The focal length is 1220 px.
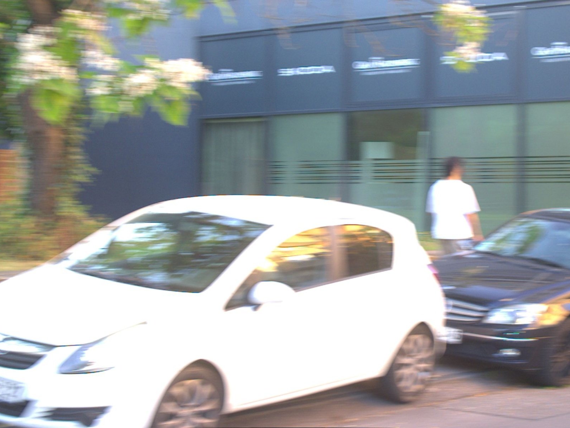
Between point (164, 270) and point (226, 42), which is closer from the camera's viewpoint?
point (164, 270)

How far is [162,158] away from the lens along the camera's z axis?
2494 centimetres

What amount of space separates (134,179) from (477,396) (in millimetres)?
16187

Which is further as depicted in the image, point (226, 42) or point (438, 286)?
point (226, 42)

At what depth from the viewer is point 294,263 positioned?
8.64m

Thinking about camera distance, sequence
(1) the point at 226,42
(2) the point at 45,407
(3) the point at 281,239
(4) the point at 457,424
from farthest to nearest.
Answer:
(1) the point at 226,42, (4) the point at 457,424, (3) the point at 281,239, (2) the point at 45,407

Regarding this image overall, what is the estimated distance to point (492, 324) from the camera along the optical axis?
33.6 feet

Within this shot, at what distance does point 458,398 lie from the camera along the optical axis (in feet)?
32.1

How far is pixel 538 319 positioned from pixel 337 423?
2559 millimetres

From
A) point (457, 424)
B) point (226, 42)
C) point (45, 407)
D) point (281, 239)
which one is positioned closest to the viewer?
point (45, 407)

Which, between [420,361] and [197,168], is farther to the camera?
[197,168]

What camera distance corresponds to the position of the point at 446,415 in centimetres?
916

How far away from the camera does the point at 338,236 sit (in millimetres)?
8600

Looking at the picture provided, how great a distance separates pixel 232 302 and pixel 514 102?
1316cm

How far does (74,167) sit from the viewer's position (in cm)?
1418

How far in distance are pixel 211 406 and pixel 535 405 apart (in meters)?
3.46

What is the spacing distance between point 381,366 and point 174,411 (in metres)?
2.18

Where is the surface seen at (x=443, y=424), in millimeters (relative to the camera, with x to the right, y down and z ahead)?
(1136, 1497, 8766)

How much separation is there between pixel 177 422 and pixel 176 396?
17 centimetres

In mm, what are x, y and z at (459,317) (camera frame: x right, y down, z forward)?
(1485, 875, 10397)

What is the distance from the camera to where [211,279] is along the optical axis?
7.73 metres

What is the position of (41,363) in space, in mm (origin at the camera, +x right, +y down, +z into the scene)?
(-1407, 860, 7055)

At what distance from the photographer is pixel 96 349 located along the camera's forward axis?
700cm
